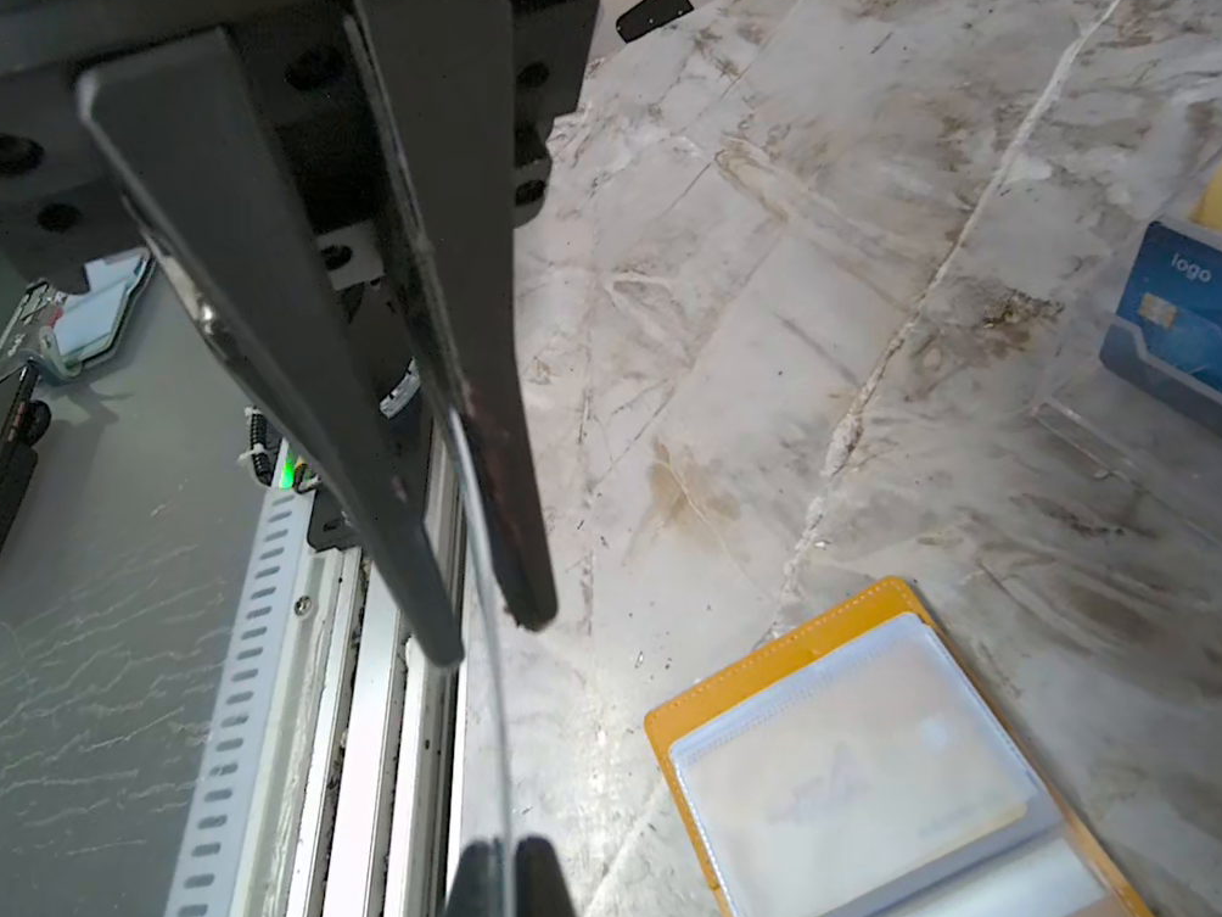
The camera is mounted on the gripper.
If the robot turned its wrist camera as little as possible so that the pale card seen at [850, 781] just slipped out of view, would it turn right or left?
left

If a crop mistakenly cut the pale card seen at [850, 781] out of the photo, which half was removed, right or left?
right

